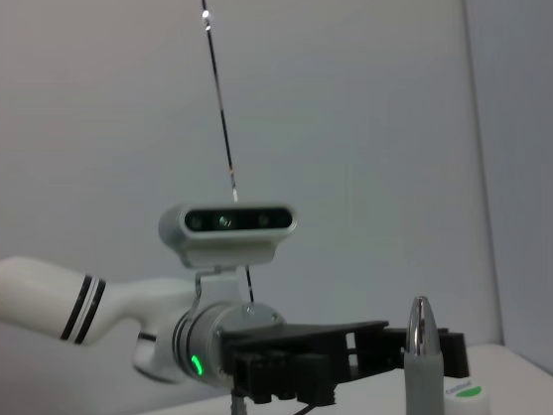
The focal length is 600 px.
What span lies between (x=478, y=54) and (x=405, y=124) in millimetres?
131

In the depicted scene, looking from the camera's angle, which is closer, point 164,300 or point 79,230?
point 164,300

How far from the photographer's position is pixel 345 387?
2.731ft

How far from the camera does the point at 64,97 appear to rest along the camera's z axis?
2.555 ft

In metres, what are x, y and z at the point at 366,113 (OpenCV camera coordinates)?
(0.127, -0.132, 0.845)

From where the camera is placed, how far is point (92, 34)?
78.4cm

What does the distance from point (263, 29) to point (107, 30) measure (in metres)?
0.20

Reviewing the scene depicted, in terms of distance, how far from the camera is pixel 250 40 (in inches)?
32.19

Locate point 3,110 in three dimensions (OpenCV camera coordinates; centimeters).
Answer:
(-34.2, -12.1, 76.3)

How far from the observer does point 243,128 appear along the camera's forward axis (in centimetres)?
82.4

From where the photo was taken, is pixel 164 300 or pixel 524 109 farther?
pixel 524 109

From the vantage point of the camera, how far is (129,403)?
0.84 m

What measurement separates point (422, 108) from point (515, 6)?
180 mm

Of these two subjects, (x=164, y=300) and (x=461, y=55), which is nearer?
(x=164, y=300)

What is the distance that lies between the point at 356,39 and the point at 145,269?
428 millimetres

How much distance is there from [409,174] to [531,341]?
28.0 cm

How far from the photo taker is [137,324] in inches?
32.45

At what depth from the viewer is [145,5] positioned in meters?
0.80

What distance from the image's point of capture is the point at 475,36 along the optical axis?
0.82 meters

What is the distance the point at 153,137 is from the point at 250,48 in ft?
0.59

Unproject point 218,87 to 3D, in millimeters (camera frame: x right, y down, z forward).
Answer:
(-78, -162, 817)
